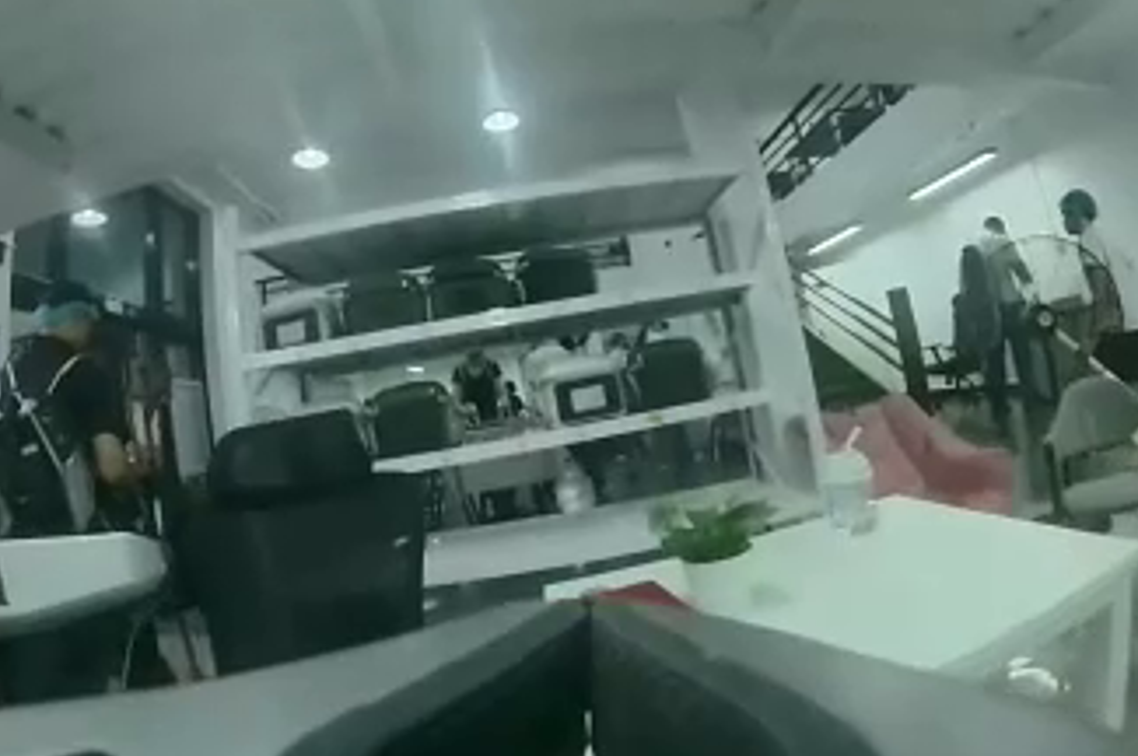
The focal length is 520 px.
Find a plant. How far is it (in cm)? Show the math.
Pixel: (705, 537)
Endpoints: (661, 539), (765, 525)
Size in the image = √((765 − 661)² + (539 − 525)²) = 105 px
Real size ≈ 15.1 cm
Distance = focal length × real size ÷ size in the image = 520 × 15.1 ÷ 105 = 74.8 cm
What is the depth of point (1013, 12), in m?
2.39
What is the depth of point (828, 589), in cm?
70.5
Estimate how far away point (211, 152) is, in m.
2.23
